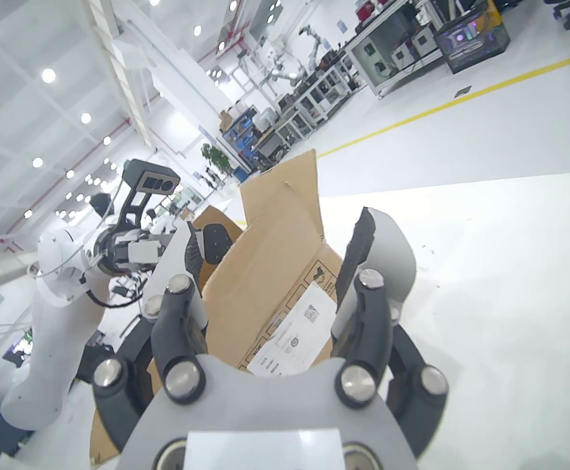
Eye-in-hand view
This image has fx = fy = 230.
Checking: how far is pixel (404,6) from pixel (369,280) in metres?

4.12

Range to pixel (369,280) in metres?

0.09

Say the depth of pixel (236,124). In metres, please.

6.03

Depth of pixel (130,145) from the viewer in metres?

6.83

Is pixel (437,336) more distant from the camera than 0.5 meters?

No.

Q: distance between pixel (437,336) and pixel (516,273) in metres?

0.12

Is pixel (404,6) or pixel (504,82) the nearer one?

pixel (504,82)

